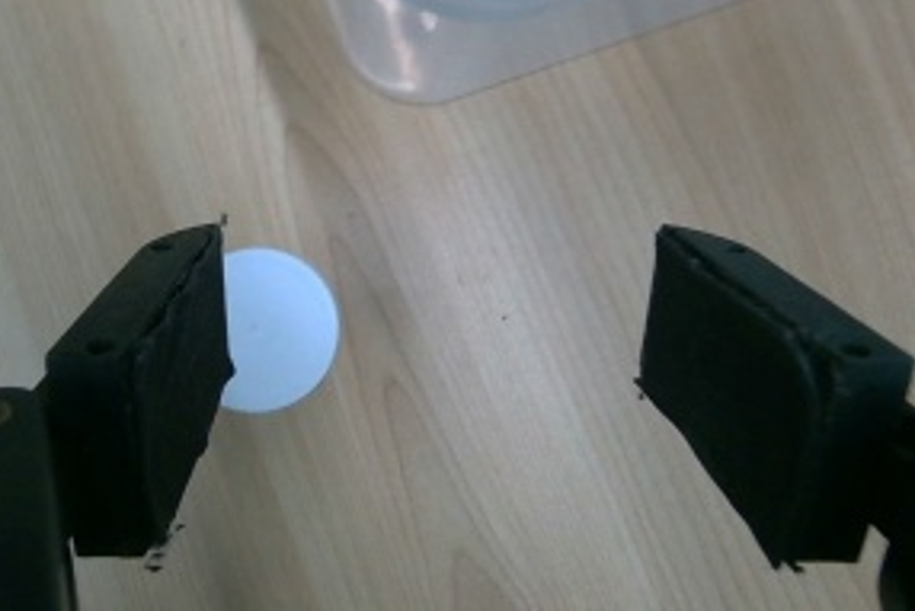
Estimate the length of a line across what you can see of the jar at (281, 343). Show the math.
Real size ≈ 3.8 cm
Endpoints: (280, 408), (284, 251)
Size in the image = √((284 - 280)² + (408 - 251)²) = 157 px
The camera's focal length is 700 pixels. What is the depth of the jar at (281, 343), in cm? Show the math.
Distance from the camera = focal length × real size / size in the image = 700 × 3.8 / 157 = 16.9 cm
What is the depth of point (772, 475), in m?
0.073
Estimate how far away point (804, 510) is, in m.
0.069
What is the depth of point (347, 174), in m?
0.228
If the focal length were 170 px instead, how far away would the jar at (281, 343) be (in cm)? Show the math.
Distance from the camera = focal length × real size / size in the image = 170 × 3.8 / 157 = 4.1 cm
